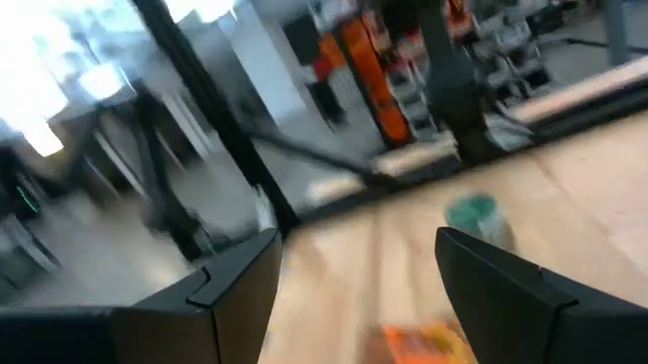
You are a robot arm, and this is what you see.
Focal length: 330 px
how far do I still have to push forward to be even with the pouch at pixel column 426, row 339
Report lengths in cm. 12.9 centimeters
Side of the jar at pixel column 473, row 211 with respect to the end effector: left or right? Right
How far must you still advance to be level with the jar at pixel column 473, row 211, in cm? 15.1 centimeters
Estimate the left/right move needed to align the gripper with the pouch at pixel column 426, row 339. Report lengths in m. 0.079 meters to the right
